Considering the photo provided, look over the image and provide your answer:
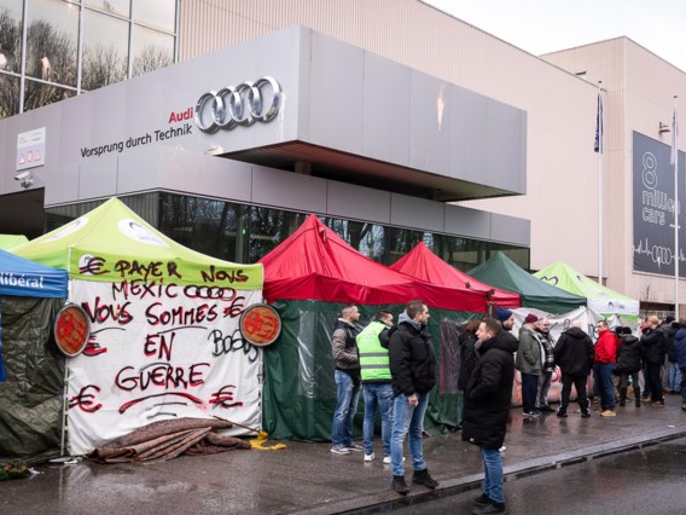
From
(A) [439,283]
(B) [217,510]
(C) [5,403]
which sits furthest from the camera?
(A) [439,283]

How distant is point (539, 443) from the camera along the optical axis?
12.1 meters

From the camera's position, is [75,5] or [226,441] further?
[75,5]

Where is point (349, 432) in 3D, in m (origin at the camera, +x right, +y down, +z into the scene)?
(0.09, 2.34, 10.89)

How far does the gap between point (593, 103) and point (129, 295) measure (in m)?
37.0

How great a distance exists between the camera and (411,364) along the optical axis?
8542 millimetres

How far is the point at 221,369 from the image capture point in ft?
37.2

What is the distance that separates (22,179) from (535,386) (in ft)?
43.6

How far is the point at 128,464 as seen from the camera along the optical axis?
9.50 m

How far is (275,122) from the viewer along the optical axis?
51.2 feet

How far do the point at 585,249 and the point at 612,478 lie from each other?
33.3 m

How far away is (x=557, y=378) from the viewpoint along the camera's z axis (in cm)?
1758

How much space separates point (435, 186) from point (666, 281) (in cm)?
3034

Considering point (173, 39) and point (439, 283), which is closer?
point (439, 283)

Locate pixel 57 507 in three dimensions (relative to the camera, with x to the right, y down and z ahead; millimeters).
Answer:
(-2600, 2270, 7426)

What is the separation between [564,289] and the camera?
1980 cm

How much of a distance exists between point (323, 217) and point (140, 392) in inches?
313

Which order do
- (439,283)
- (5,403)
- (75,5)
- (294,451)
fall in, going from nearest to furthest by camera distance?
(5,403) < (294,451) < (439,283) < (75,5)

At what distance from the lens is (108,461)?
31.2 feet

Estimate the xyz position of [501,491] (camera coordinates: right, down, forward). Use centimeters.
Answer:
(151, 223, 775)

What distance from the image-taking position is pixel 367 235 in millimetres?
18731

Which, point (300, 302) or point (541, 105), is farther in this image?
point (541, 105)

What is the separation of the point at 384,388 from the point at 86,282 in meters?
3.83
